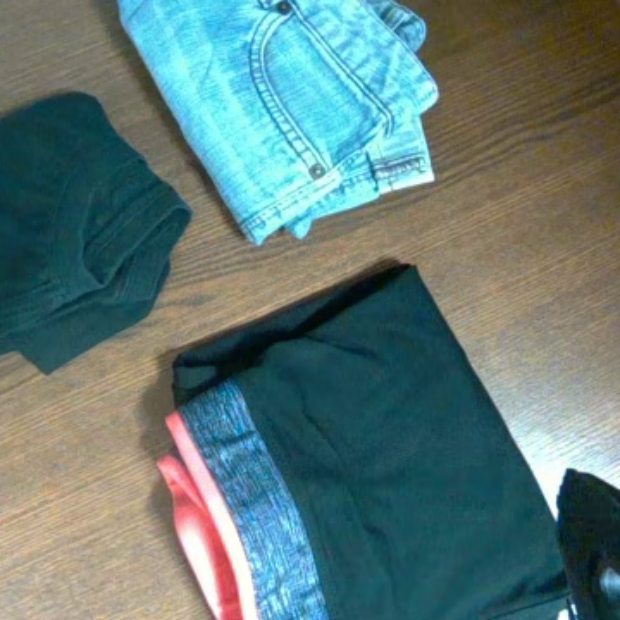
**If this photo were rotated 180 degrees, which side would the black garment seen at <37, 217> be on, right or left?**
Right.

**Of the two sideways gaps around the black garment seen at <37, 217>, is the gap to the left border the smaller one?**
Yes.

